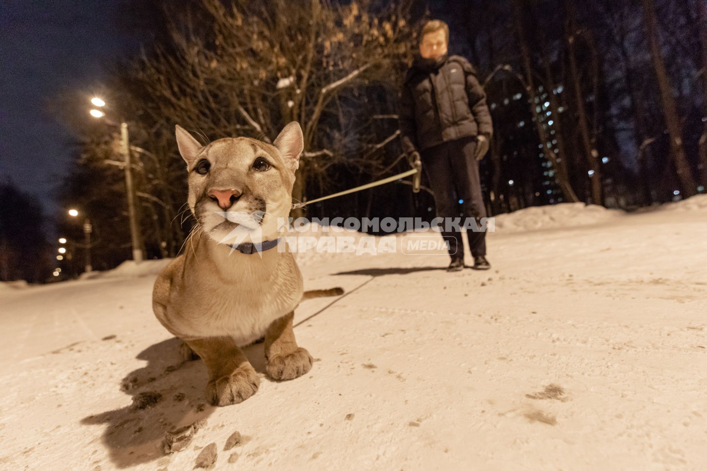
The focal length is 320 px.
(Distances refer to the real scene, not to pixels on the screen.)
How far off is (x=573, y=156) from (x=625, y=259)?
606 inches

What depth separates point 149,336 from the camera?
2490mm

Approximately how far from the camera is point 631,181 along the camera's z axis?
23.5m

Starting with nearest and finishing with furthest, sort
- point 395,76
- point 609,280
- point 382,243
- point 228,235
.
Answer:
point 228,235 → point 609,280 → point 382,243 → point 395,76

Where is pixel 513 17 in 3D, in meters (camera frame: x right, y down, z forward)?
(6.29, -8.58, 12.53)

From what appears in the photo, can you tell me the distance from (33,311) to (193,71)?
27.2ft

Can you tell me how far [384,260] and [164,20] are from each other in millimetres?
10380

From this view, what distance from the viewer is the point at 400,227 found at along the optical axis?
15750 millimetres

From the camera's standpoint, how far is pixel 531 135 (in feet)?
66.0

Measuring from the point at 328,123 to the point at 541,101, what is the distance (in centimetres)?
939

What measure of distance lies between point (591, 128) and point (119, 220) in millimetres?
28531

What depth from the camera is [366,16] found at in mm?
8625

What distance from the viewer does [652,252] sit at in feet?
10.4

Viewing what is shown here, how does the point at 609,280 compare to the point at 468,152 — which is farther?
the point at 468,152

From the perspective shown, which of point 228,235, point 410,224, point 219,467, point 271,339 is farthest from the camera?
point 410,224

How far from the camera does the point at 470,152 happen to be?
3.62 m

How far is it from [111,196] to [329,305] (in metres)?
22.2

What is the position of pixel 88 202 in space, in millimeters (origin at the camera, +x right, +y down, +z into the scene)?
(-17524, -2183, 21078)

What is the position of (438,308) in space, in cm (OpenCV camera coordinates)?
(61, 52, 229)

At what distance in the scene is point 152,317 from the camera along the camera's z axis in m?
3.22

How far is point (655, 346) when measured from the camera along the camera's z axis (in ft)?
4.32

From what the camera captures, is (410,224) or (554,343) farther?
(410,224)

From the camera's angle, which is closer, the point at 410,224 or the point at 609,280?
the point at 609,280
